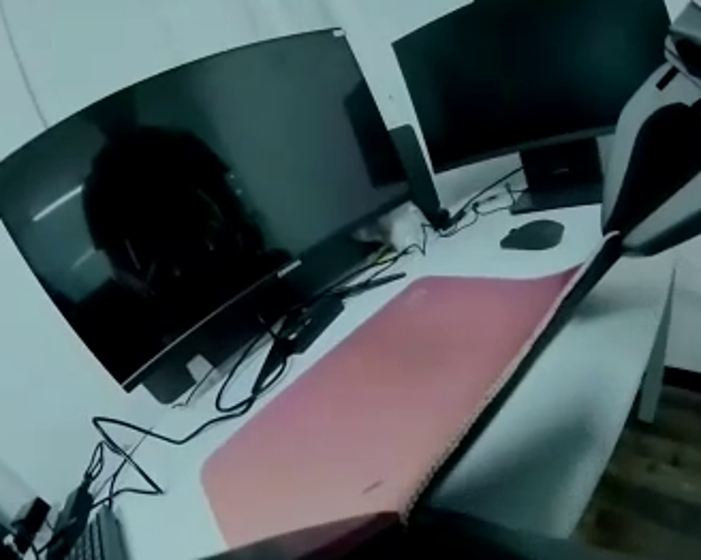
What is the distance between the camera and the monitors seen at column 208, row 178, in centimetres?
Around 48 centimetres.
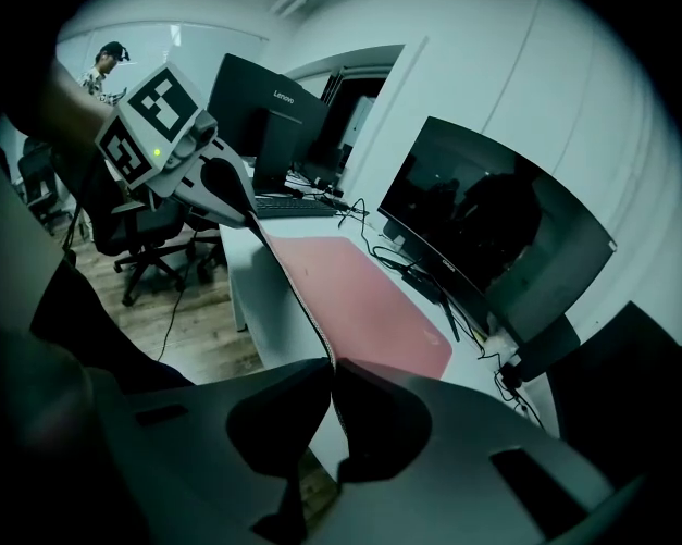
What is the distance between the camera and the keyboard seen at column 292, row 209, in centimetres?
Around 49 centimetres.
